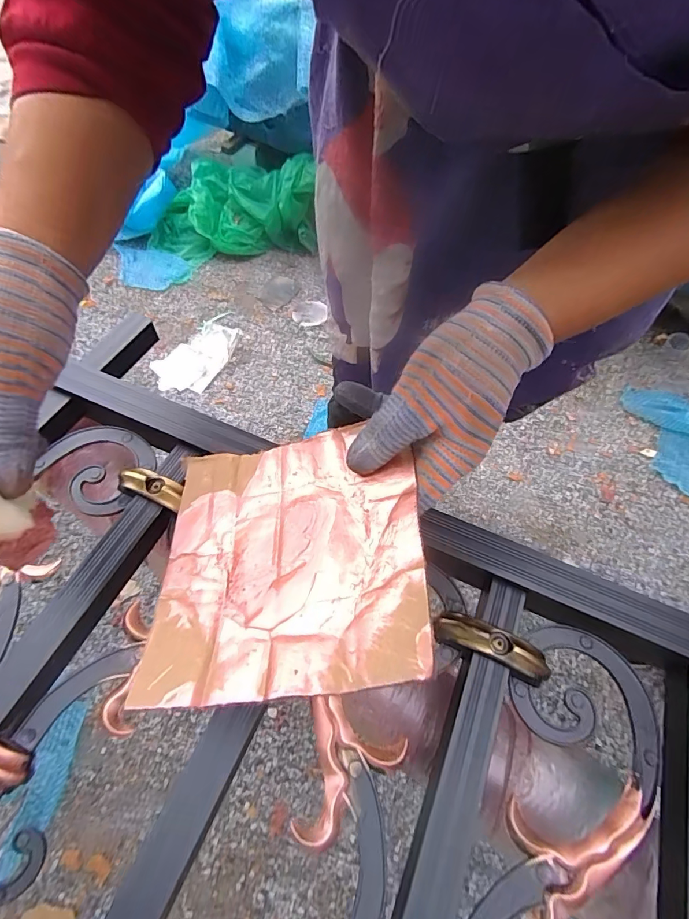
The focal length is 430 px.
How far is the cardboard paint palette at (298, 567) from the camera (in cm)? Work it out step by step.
Endpoints: (131, 675), (431, 675)
Real span ≈ 17.0 cm
Span in the image = 431 - 131 = 300 px
Depth = focal length · real span / span in the image = 430 · 17.0 / 300 = 24.4 cm
